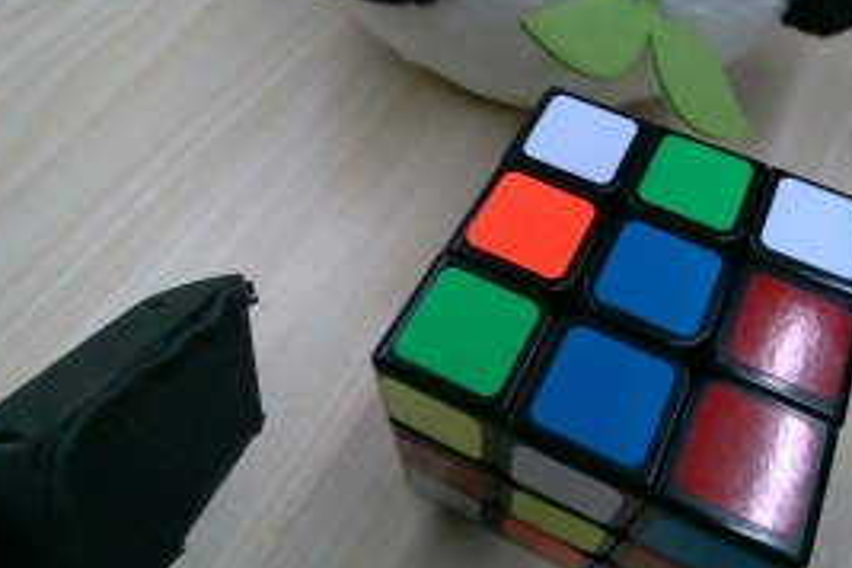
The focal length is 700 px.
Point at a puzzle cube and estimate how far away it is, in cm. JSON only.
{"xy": [617, 355], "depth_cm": 8.9}
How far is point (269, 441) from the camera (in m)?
0.136
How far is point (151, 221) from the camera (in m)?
0.162
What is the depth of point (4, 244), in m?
0.155
